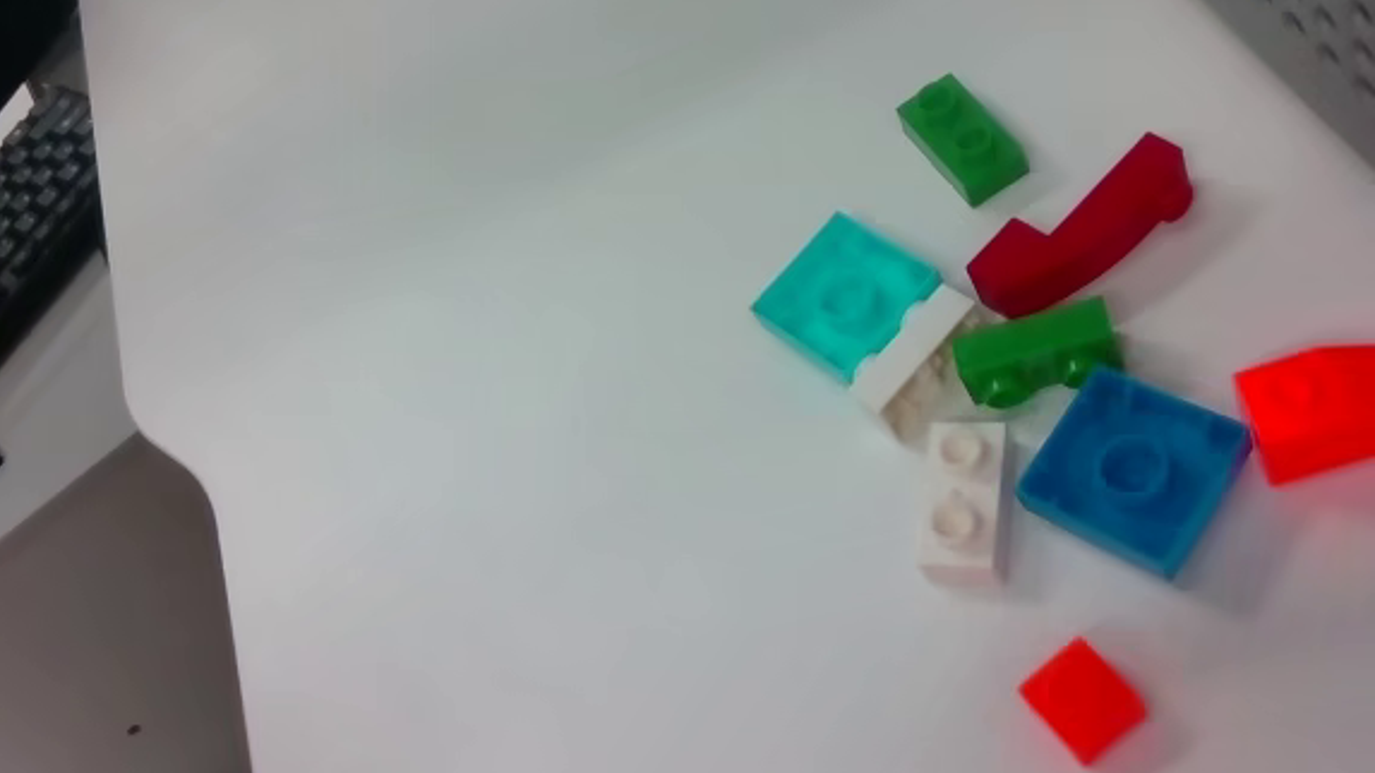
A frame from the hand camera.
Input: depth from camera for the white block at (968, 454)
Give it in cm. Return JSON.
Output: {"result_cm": 29.8}
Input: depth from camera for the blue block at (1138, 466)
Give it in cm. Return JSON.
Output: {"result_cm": 28.2}
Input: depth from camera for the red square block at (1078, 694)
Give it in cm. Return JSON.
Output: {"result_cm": 26.6}
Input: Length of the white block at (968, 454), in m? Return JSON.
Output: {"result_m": 0.033}
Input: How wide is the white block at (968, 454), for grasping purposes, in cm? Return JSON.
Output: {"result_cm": 1.5}
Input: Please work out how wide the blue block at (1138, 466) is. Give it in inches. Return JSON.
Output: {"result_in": 1.3}
